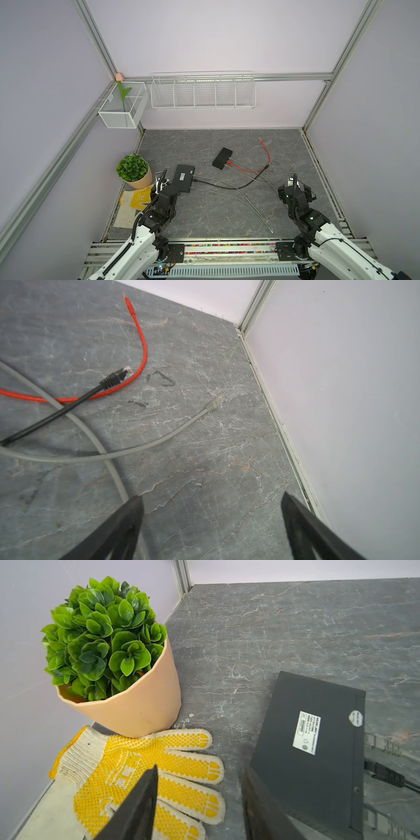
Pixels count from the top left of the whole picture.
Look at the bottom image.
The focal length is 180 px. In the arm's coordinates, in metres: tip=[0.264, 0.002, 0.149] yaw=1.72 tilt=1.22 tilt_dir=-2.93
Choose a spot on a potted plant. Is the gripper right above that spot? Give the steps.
Potted plant: pixel (101, 638)
Spot straight below the gripper: (216, 819)
Offset right in the image ≈ -0.089 m
Offset up in the image ≈ 0.122 m
Image right, in the arm's axes = (cos(yaw), sin(yaw)) = (cos(1.72), sin(1.72)) = (-0.149, 0.989)
Image up, in the arm's axes = (-sin(yaw), cos(yaw)) = (-0.989, -0.149)
Move = offset right · image right + offset up · image up = -0.089 · (-0.149, 0.989) + 0.122 · (-0.989, -0.149) = (-0.107, -0.106) m
Goal = tip + move = (0.264, 0.002) + (-0.107, -0.106) = (0.157, -0.104) m
Length of the move = √((-0.107)² + (-0.106)²) = 0.151 m
Lined up (within 0.02 m)? 0.151 ≥ 0.02, so no
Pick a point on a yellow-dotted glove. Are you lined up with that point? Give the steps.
Yellow-dotted glove: pixel (144, 764)
Spot straight below the gripper: (216, 819)
Offset right in the image ≈ -0.093 m
Offset up in the image ≈ 0.061 m
Image right, in the arm's axes = (cos(yaw), sin(yaw)) = (cos(1.72), sin(1.72)) = (-0.149, 0.989)
Image up, in the arm's axes = (-sin(yaw), cos(yaw)) = (-0.989, -0.149)
Move = offset right · image right + offset up · image up = -0.093 · (-0.149, 0.989) + 0.061 · (-0.989, -0.149) = (-0.046, -0.101) m
Goal = tip + move = (0.264, 0.002) + (-0.046, -0.101) = (0.218, -0.099) m
Length of the move = √((-0.046)² + (-0.101)²) = 0.111 m
Lined up (within 0.02 m)? 0.111 ≥ 0.02, so no
